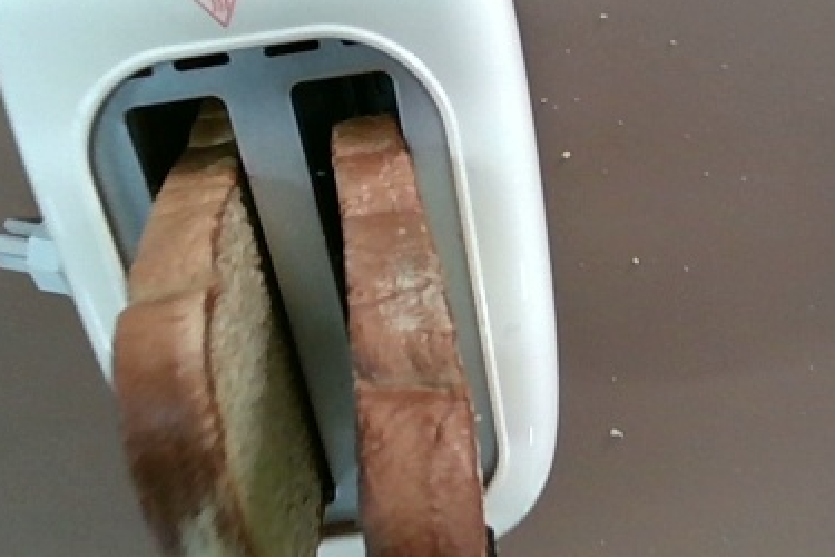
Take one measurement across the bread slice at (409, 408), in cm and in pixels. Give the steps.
Physical span ≈ 1.7 cm
Endpoints: (357, 413), (468, 403)
Span in pixels = √((468 - 357)² + (413 - 403)²) = 111 px
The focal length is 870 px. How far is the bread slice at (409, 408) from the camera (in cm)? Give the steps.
Depth = focal length · physical span / span in pixels = 870 · 1.7 / 111 = 13.3 cm
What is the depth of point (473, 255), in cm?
22.5
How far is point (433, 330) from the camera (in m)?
0.146
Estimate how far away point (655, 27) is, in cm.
36.6
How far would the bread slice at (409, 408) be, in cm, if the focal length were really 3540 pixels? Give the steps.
Depth = focal length · physical span / span in pixels = 3540 · 1.7 / 111 = 54.2 cm
